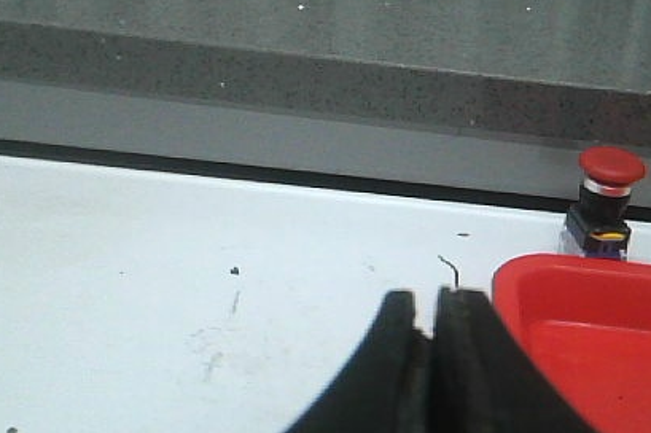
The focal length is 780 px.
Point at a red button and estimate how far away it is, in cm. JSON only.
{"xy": [608, 164], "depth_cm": 44.9}
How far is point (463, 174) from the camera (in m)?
0.55
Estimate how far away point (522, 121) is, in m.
0.52
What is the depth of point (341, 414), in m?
0.08
